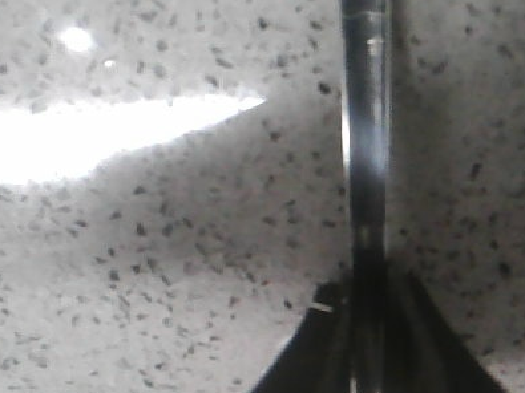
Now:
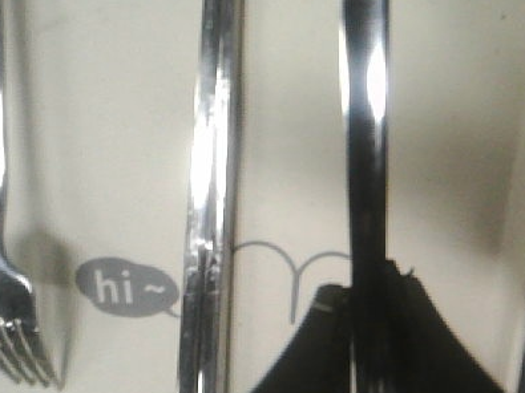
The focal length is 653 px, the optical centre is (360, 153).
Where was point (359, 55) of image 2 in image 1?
moved
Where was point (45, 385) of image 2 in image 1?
out of view
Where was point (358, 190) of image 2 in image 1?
moved
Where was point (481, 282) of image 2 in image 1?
out of view
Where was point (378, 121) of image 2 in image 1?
moved
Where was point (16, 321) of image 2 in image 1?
out of view
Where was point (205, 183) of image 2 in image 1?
out of view
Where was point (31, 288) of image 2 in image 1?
out of view
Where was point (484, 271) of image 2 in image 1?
out of view
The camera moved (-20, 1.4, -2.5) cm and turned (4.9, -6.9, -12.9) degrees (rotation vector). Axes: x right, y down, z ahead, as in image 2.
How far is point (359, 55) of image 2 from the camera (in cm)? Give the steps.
In image 1: it moved, so can't triangulate
Estimated depth: about 8.4 cm
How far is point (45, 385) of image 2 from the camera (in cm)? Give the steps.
In image 1: out of view, so can't triangulate
Estimated depth: about 20.5 cm
